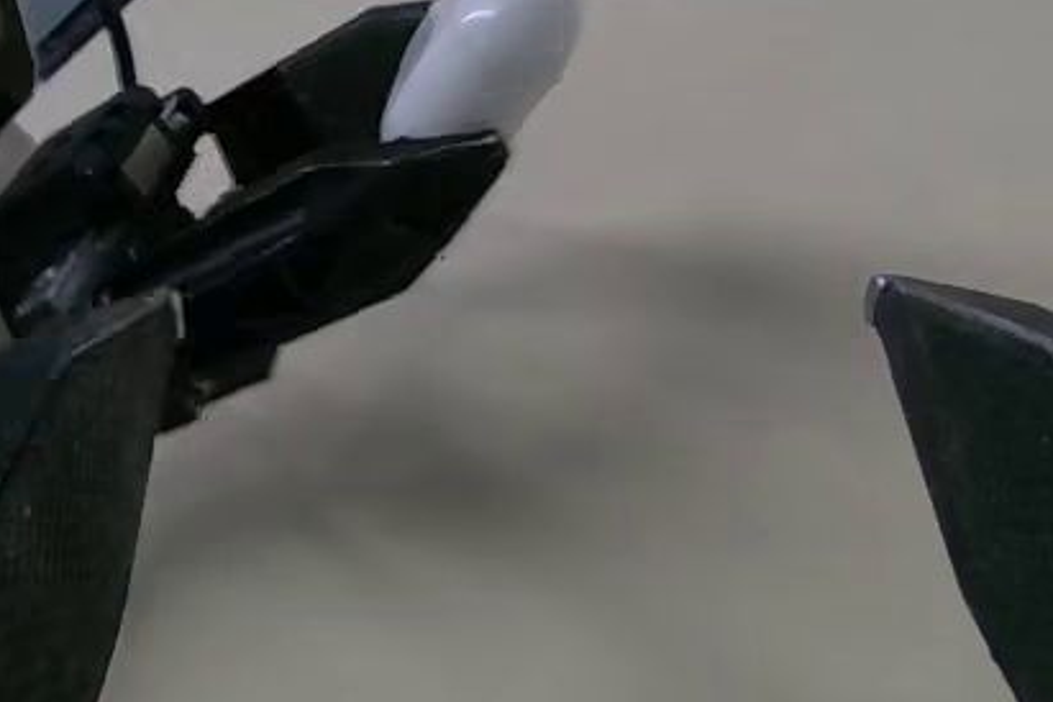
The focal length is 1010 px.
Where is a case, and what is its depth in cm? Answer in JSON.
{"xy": [488, 29], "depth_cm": 16.3}
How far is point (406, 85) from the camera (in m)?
0.173
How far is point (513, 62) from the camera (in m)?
0.164
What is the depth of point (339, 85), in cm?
21.7
